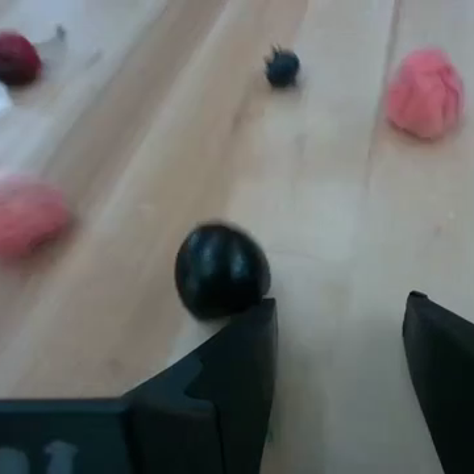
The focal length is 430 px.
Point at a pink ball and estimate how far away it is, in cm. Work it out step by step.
Pixel: (427, 84)
Endpoints: (424, 49), (424, 137)
Apparent span = 137 - 49 = 88 px
Actual span ≈ 3.0 cm
Depth = focal length * actual span / apparent span = 430 * 3.0 / 88 = 14.7 cm
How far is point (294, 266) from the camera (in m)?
0.128
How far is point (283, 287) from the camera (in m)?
0.125
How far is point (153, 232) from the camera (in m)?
0.141
